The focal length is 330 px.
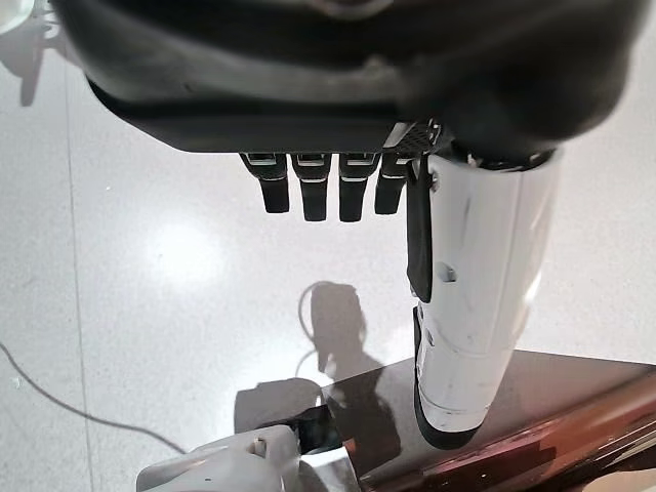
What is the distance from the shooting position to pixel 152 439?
507 mm

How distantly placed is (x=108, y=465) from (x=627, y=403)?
64.6cm

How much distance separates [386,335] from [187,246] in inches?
15.91

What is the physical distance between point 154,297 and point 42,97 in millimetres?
543

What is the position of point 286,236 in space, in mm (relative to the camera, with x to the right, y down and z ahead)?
(-98, -8, 646)

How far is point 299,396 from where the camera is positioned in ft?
1.756

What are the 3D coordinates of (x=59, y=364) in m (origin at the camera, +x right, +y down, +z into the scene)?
(-0.455, 0.204, 0.545)

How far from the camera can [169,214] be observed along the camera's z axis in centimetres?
65.0

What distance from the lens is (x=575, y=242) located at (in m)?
0.668

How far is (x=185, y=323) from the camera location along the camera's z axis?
57.4 cm

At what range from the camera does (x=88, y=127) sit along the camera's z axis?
2.320ft

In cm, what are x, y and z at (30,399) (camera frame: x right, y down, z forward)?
(-48.9, 25.3, 52.6)

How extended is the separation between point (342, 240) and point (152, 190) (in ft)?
1.293

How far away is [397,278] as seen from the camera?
2.041 ft

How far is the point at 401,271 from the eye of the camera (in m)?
0.628

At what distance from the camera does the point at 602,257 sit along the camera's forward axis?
2.154 feet

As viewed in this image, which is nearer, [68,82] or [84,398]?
[84,398]

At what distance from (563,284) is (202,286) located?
0.675 m

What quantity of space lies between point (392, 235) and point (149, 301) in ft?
1.509

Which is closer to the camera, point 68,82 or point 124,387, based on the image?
point 124,387
